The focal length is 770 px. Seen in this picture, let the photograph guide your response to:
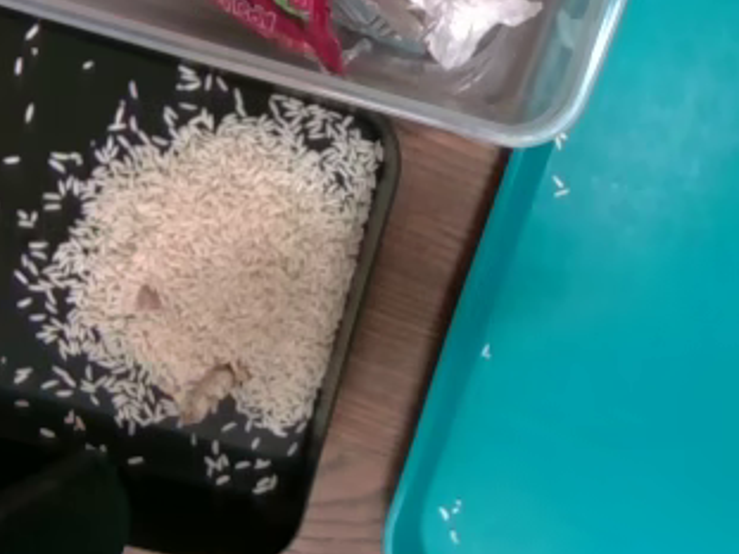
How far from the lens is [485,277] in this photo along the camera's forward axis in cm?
31.6

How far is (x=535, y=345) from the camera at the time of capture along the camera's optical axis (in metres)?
0.325

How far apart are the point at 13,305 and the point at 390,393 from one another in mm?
157

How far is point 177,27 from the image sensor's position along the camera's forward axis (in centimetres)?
30.3

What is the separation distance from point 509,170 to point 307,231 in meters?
0.086

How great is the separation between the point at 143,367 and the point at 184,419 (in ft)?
0.090

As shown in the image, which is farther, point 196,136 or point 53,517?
point 196,136

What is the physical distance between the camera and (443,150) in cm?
31.4

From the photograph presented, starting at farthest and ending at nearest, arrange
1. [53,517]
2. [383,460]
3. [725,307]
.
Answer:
[383,460], [725,307], [53,517]

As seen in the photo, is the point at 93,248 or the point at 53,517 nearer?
the point at 53,517

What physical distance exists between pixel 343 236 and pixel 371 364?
5.6 centimetres

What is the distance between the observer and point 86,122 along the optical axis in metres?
0.322

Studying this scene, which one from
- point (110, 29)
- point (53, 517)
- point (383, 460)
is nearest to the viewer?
point (53, 517)

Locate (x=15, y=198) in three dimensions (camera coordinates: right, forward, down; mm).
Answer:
(-138, 331, -32)

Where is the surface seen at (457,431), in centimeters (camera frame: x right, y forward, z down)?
(3.9, 33.6, 6.6)

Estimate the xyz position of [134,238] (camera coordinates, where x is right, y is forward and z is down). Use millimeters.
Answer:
(-92, 329, -16)

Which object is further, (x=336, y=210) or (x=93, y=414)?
(x=93, y=414)

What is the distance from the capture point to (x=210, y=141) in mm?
318

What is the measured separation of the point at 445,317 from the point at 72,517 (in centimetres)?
24.4

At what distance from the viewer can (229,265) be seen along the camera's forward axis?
1.074 feet

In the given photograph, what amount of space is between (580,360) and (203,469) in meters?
0.167

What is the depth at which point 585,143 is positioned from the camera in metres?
0.306

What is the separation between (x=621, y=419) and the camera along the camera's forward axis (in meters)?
0.328
